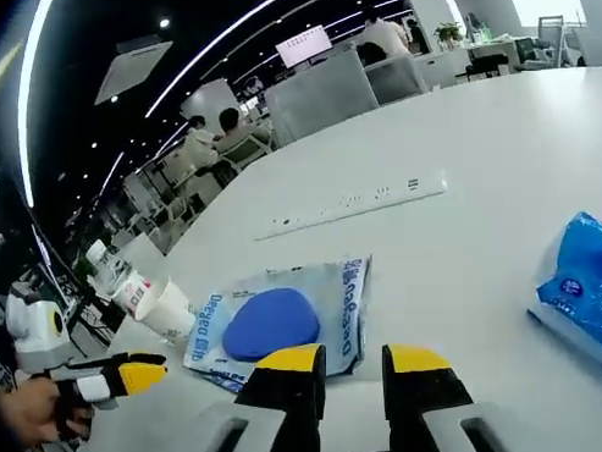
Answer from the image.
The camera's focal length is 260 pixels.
Estimate how far from the lens the packet located at x=279, y=321 is. Answer in a sentence.
The packet located at x=279, y=321 is at a depth of 23.2cm.
Could you figure out which of the cup located at x=167, y=307 and the white power strip located at x=353, y=200 is farther away? Answer in a sentence.
From the camera's viewpoint, the farther of the cup located at x=167, y=307 and the white power strip located at x=353, y=200 is the white power strip.
Tell me the distance from the viewpoint to the spot at pixel x=193, y=199. Answer in a sentence.
The spot at pixel x=193, y=199 sits 489.5cm from the camera.
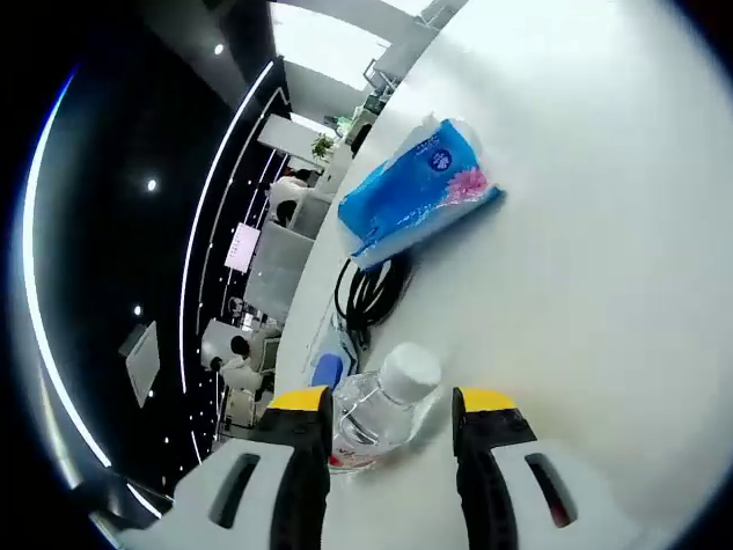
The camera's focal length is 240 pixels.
Estimate how far from the lens the tissue pack located at x=424, y=189 is. Answer in a sentence.
The tissue pack located at x=424, y=189 is at a depth of 18.5cm.
Could you figure out which of the spot at pixel x=565, y=247 and the spot at pixel x=448, y=212 is farther away? Answer in a sentence.
From the camera's viewpoint, the farther of the spot at pixel x=565, y=247 and the spot at pixel x=448, y=212 is the spot at pixel x=448, y=212.
Tell me the distance from the viewpoint to the spot at pixel x=300, y=302. Answer in a sentence.
The spot at pixel x=300, y=302 sits 89.8cm from the camera.
